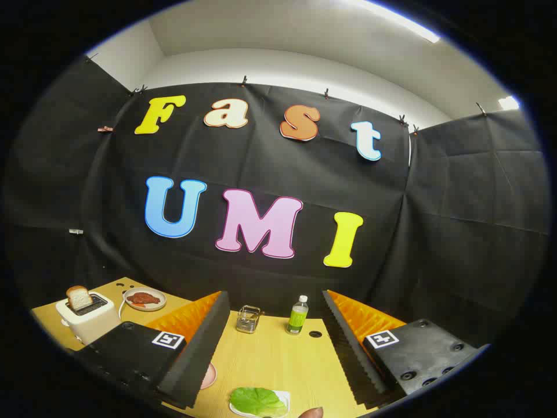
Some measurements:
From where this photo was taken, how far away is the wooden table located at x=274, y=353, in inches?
~17.6 inches
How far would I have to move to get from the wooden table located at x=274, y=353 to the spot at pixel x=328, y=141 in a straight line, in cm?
~105.7 centimetres
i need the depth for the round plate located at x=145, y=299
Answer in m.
~0.587 metres
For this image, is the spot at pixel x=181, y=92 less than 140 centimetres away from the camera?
yes
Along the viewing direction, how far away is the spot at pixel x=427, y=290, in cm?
~62.8 centimetres
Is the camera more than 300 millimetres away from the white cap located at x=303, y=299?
yes
